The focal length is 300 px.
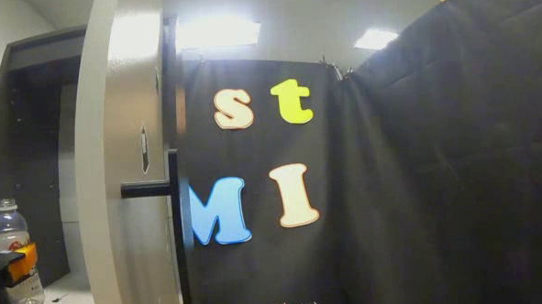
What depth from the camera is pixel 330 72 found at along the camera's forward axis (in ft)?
3.638

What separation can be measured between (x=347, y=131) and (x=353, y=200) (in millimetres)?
263

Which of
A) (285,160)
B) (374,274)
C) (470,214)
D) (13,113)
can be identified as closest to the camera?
(13,113)

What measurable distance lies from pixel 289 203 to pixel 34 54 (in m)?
0.806

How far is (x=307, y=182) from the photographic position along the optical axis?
921 millimetres

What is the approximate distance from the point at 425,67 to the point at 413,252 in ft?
1.881

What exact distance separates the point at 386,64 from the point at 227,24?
3.717 feet

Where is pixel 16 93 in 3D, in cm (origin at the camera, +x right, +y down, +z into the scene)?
(-46.9, -15.1, 39.1)

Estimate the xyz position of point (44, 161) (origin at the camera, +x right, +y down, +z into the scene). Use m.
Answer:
(-0.471, 0.005, 0.483)

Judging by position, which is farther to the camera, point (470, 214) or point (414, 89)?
point (414, 89)

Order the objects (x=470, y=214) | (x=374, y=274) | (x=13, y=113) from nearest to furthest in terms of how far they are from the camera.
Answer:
(x=13, y=113), (x=470, y=214), (x=374, y=274)

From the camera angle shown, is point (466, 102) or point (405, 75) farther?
point (405, 75)

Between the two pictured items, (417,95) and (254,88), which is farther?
(254,88)

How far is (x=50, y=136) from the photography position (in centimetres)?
51.3

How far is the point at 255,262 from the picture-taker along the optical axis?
2.684 ft

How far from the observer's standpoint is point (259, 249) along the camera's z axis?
83.3 centimetres

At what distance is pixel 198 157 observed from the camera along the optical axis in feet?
2.974

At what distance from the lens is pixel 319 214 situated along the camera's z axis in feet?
2.909

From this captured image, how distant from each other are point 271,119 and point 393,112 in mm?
406

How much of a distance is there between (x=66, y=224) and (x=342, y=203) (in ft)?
2.538

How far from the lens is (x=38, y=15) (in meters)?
1.498

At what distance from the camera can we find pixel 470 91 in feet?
1.951

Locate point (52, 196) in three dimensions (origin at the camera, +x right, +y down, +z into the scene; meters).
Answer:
(-0.467, 0.093, 0.498)
